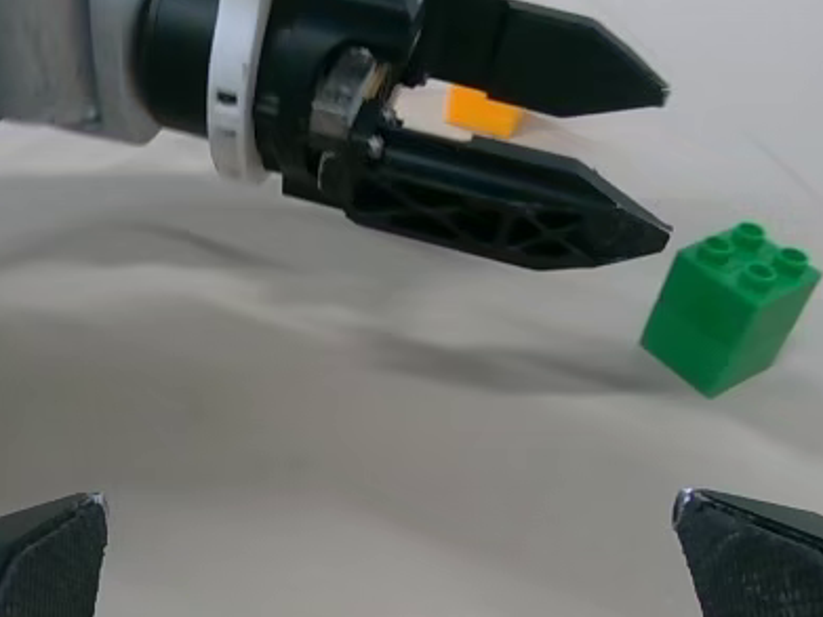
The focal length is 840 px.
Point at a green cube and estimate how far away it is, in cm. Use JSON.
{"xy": [733, 297], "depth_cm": 23.5}
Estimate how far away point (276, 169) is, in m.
0.214
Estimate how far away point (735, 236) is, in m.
0.241
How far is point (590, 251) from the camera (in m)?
0.210
